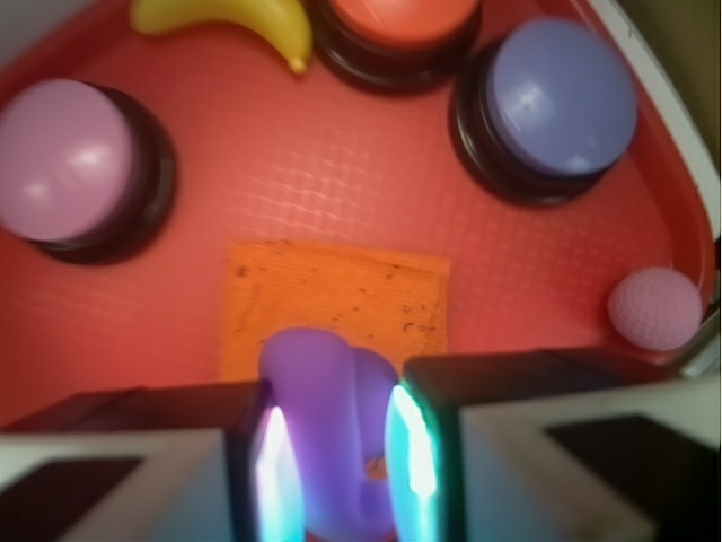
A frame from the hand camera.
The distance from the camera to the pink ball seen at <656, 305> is 6 inches.
